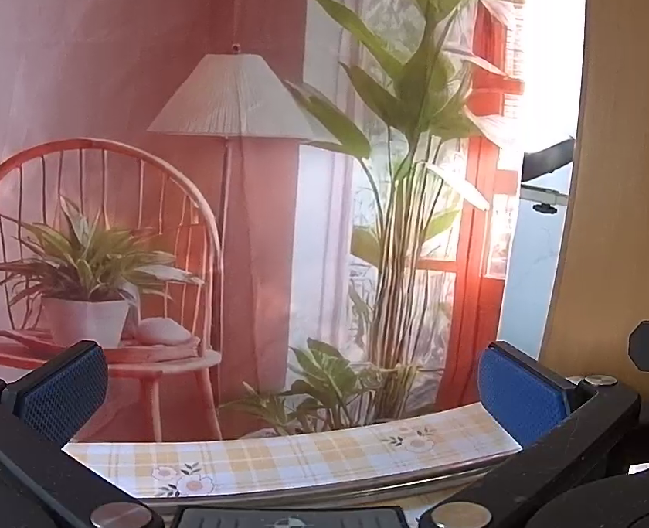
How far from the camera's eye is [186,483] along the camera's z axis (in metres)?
0.572

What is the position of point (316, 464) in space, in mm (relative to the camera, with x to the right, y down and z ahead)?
(-7, 226, 626)

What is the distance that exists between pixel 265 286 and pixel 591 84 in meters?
0.588

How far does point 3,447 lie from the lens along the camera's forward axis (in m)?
0.072

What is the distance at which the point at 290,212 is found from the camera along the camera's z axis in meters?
0.879

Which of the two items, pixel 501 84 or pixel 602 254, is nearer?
pixel 602 254

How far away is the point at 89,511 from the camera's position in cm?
6.2

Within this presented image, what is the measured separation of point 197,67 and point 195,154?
0.414 feet

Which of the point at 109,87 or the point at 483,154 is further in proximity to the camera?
the point at 483,154

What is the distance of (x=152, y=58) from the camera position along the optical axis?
756 millimetres

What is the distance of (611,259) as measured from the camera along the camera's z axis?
2.612ft

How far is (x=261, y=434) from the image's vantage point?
39.23 inches

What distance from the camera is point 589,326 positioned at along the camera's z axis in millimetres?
837

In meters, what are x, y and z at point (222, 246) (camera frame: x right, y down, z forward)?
(-0.156, -0.025, 0.874)

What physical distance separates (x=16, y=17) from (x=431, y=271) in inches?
30.12

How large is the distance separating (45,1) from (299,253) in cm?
54.4

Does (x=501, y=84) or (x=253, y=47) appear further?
(x=501, y=84)

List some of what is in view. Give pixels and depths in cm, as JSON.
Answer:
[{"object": "yellow checked tablecloth", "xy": [301, 449], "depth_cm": 65.1}]
